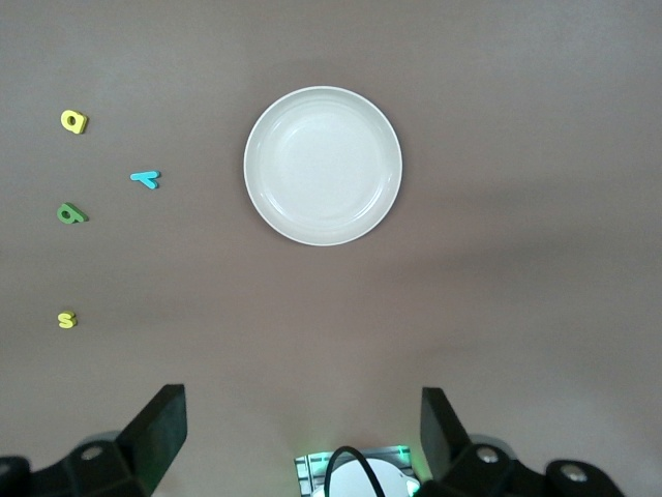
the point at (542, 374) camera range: 0.633 m
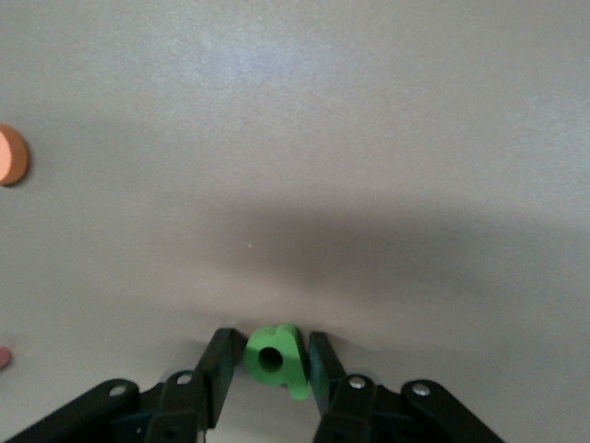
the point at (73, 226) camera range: 0.150 m
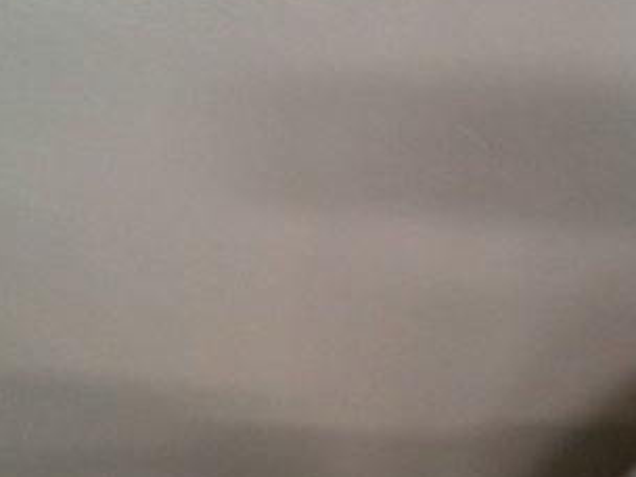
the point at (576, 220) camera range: 0.197 m
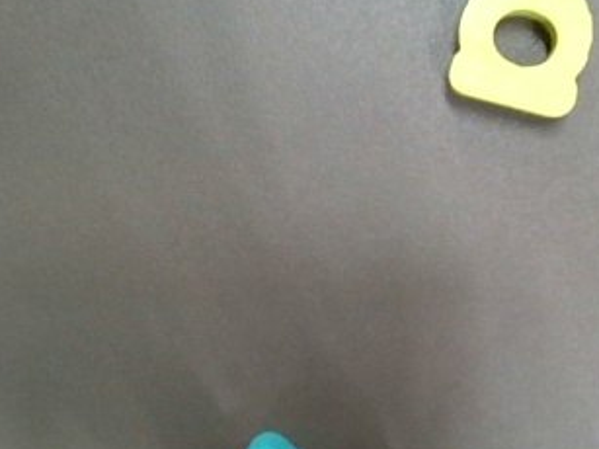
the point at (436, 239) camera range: 0.149 m
